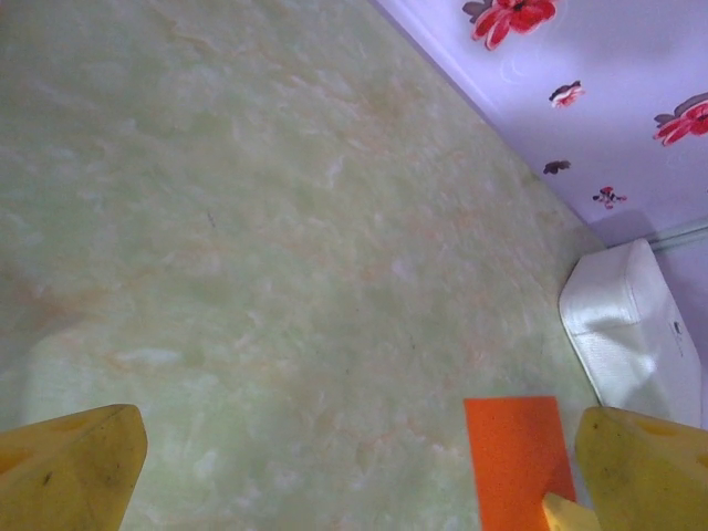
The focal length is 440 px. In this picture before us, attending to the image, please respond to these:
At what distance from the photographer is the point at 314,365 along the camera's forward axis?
0.936 ft

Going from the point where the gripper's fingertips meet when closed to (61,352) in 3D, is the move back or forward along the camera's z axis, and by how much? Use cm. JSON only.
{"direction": "forward", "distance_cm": 9.6}

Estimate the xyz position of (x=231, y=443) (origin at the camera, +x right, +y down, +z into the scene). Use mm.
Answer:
(-66, 95, 232)

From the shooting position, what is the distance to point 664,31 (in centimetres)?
50.6

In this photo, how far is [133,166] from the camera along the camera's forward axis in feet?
0.782

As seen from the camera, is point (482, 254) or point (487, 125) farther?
point (487, 125)

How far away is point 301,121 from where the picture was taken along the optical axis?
0.345 m

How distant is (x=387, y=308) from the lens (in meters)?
0.352

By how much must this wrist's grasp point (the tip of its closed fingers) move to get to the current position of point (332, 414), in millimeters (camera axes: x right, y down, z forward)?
(-15, 68, 188)

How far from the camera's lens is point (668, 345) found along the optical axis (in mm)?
579

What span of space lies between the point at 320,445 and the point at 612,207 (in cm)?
75.2

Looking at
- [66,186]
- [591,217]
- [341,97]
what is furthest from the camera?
[591,217]

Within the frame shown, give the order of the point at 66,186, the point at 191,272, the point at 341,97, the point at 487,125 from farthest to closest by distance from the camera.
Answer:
the point at 487,125 > the point at 341,97 > the point at 191,272 > the point at 66,186

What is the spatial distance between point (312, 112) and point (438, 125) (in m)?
0.205

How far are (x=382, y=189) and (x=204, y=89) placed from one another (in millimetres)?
172

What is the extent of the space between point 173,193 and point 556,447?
0.474m

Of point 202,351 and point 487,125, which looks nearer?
point 202,351

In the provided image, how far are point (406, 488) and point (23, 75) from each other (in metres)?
0.337

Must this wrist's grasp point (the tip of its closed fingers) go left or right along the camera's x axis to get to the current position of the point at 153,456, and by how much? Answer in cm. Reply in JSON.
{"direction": "left", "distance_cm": 9.6}

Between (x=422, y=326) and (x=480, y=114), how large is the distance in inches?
15.16

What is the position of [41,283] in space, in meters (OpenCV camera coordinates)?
(-0.140, 0.008, 0.193)

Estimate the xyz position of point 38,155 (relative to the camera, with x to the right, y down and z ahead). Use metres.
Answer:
(-0.152, -0.053, 0.207)

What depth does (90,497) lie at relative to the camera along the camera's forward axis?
77 mm

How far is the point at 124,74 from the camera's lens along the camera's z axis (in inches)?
9.87

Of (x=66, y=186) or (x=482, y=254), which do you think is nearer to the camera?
(x=66, y=186)

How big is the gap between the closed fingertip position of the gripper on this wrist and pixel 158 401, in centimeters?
15.7

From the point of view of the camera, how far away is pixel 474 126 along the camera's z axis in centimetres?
58.2
